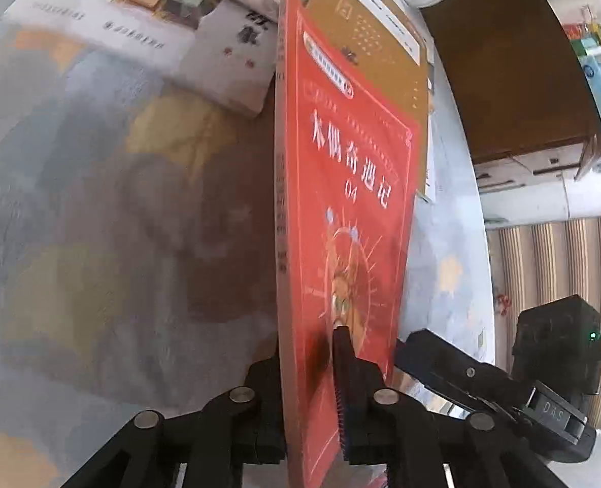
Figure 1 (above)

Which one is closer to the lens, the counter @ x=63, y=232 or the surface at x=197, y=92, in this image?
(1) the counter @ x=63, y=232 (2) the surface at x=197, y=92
1

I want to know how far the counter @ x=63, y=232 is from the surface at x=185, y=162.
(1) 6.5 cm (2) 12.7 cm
1

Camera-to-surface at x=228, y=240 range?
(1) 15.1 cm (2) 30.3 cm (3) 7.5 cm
1

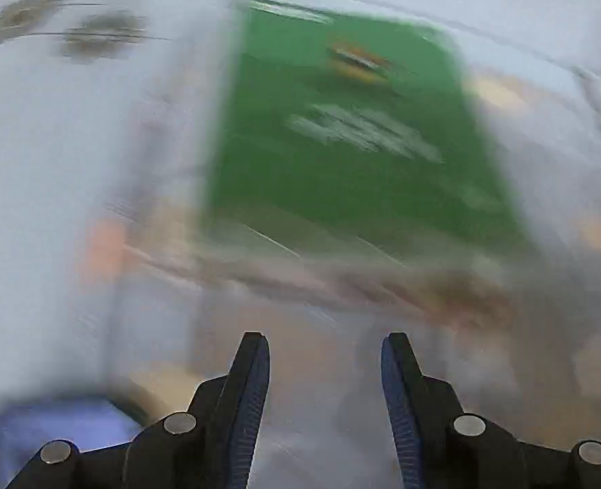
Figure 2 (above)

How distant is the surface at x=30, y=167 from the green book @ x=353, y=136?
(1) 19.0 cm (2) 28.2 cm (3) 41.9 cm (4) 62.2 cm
1

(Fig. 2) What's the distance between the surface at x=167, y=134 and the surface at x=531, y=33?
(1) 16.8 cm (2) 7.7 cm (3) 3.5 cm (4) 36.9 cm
4

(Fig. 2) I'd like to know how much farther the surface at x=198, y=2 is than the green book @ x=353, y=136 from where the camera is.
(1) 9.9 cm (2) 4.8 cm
1

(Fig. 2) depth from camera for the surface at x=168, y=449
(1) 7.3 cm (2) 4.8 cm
1

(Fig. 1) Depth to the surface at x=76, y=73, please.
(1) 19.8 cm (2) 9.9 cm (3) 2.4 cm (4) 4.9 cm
2

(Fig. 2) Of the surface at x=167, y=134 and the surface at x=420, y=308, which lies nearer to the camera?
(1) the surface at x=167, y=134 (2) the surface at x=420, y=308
2

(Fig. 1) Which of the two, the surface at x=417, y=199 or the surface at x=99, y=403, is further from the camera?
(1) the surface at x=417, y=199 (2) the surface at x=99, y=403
1

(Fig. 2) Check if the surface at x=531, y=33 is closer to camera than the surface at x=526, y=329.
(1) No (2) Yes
1

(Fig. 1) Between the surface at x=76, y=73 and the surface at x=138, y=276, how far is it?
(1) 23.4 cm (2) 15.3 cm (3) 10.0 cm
3

